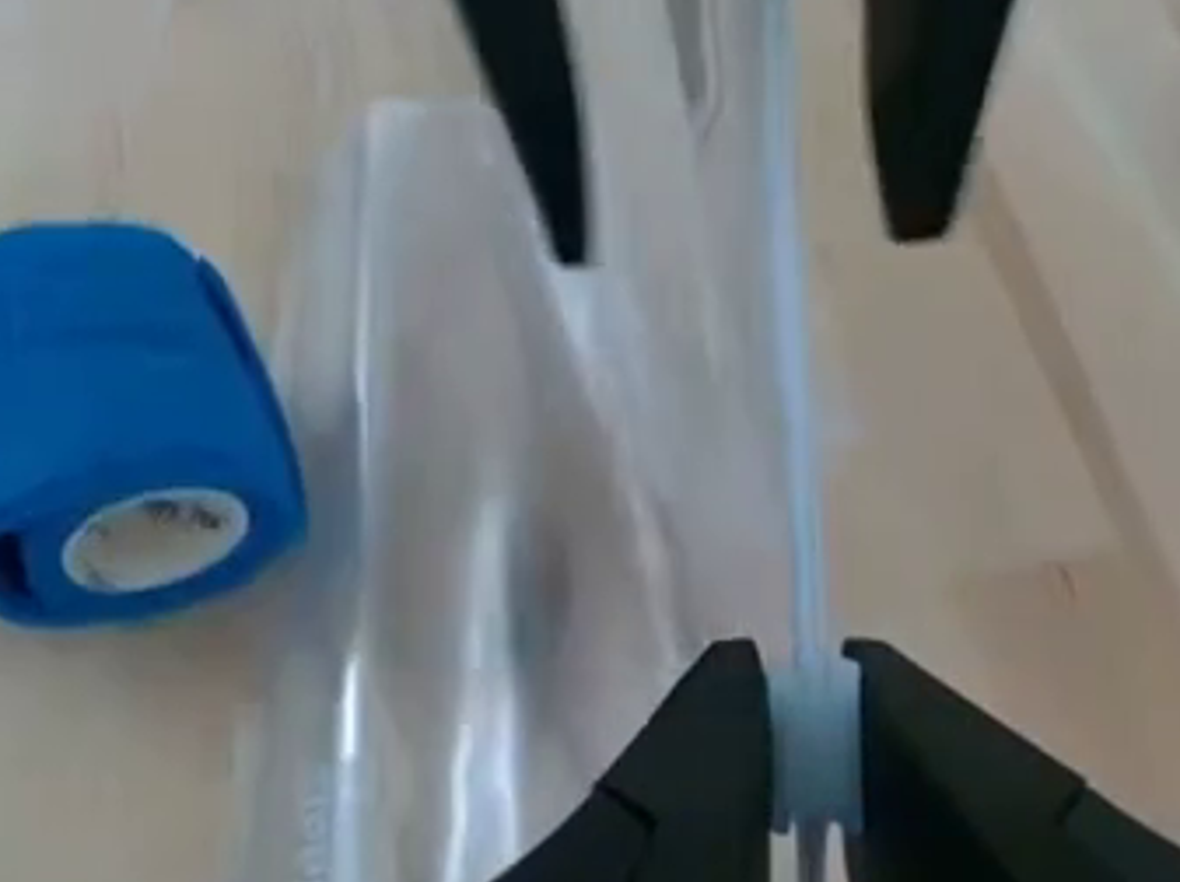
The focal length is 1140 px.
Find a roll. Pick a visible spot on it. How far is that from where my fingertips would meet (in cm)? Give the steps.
Where the fingertips would meet: pixel (810, 704), depth ~ 10.9 cm
Roll: pixel (117, 498), depth ~ 17.1 cm
Ahead = object depth - fingertip depth = 17.1 - 10.9 = 6.2 cm
Right of the fingertips ~ -9.9 cm
Down from the fingertips ~ -2.0 cm
Total distance = sqrt(ahead**2 + right**2 + down**2) = sqrt(6.2**2 + (-9.9)**2 + (-2.0)**2) = 11.9 cm
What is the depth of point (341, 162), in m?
0.26
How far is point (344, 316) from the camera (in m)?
0.24
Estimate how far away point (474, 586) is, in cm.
21.7
